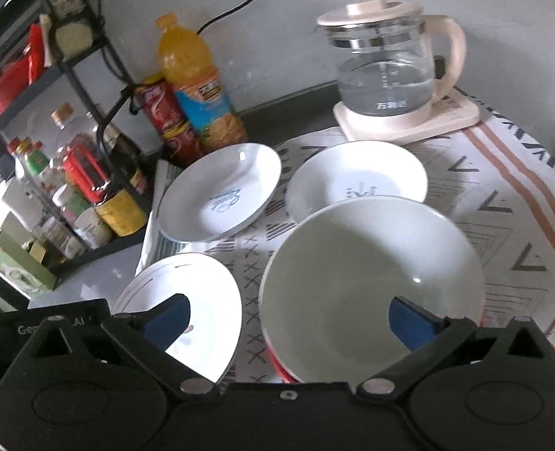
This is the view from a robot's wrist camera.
(1) Can you tell how far point column 334, row 197 is from the camera? No need to be exact.
Solution: 402 mm
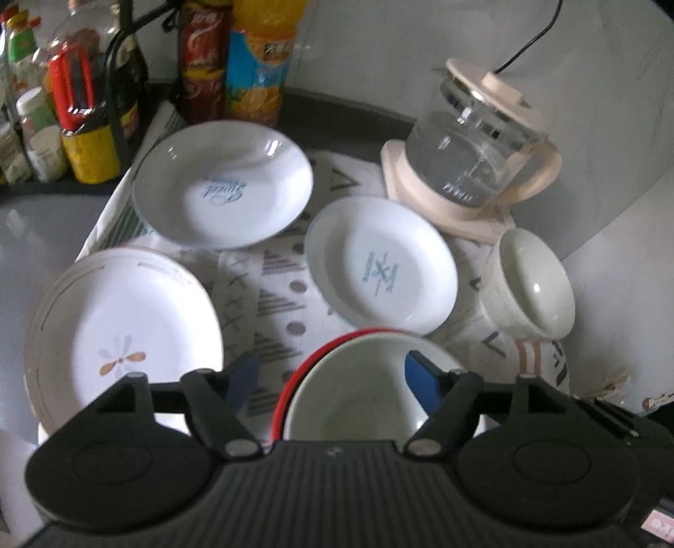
(2) Can you tell how far point column 190, row 148 is from the camera? No need to be exact.
Solution: 337 mm
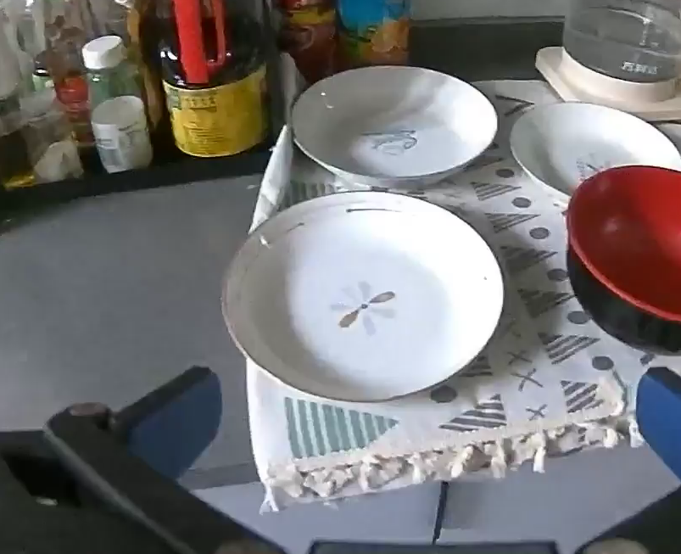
(3) Can you tell how far point column 125, row 300 is from the camera? No need to be exact.
Solution: 505 mm
